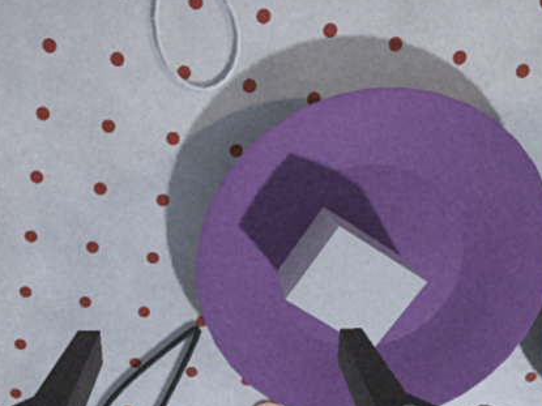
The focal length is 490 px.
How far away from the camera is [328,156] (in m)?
0.324

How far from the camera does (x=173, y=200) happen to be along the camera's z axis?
328 millimetres

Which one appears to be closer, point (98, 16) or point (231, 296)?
point (98, 16)

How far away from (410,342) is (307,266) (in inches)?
4.79

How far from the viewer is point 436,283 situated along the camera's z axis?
361 mm

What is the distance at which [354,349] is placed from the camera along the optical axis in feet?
0.414

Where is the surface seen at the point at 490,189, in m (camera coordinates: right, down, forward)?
(0.143, -0.008, 0.337)

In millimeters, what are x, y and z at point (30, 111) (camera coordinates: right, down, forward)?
(-155, -59, 303)

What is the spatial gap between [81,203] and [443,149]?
24.1cm

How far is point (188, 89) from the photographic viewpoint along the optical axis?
1.021 ft

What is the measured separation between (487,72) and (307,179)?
0.133 metres

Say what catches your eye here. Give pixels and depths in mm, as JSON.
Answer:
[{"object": "plate", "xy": [406, 201], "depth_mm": 342}, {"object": "block", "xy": [348, 277], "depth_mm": 303}]

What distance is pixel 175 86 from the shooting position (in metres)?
0.310

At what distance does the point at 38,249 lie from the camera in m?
0.326

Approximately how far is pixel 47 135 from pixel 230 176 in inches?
4.88

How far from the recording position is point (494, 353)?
35.9 centimetres
